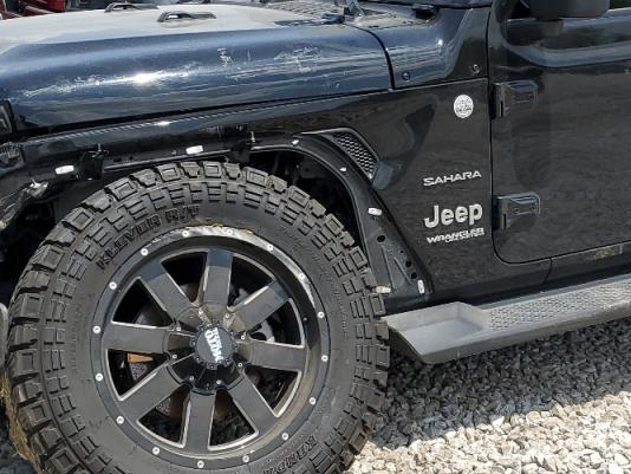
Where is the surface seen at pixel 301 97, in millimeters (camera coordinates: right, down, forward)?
(-37, -401, 3232)

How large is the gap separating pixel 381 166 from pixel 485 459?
105 centimetres

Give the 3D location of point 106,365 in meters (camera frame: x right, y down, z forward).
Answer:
(-0.54, 0.34, 3.05)

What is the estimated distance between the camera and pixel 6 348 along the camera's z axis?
2.97 metres

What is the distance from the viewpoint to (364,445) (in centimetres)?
334

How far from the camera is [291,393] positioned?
3.22 m

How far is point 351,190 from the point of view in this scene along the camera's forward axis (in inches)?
133

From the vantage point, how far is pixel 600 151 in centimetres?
365

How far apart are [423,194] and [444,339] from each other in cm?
45

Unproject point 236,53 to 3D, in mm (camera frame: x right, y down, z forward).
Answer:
(-219, -518, 3195)

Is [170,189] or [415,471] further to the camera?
[415,471]

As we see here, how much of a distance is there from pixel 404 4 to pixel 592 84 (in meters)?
0.66

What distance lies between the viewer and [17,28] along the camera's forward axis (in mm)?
3690

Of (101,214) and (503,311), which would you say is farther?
(503,311)

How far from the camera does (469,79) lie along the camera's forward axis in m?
3.41

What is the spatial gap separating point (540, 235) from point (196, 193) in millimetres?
1204

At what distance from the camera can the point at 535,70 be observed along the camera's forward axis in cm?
349

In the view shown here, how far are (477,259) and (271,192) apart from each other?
782mm

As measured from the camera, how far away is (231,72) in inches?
125

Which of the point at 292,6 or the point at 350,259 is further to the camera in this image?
the point at 292,6

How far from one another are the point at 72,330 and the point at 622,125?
1.88m
